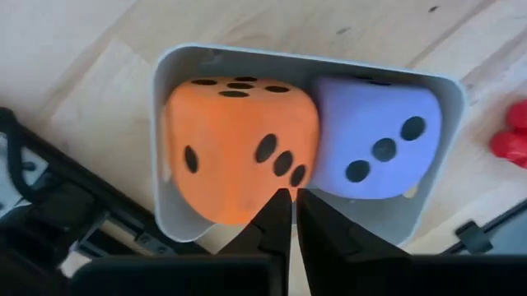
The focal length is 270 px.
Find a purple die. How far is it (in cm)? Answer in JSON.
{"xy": [380, 116], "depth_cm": 16.2}
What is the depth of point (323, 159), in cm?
17.6
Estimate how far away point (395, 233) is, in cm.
23.3
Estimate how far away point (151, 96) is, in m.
0.231
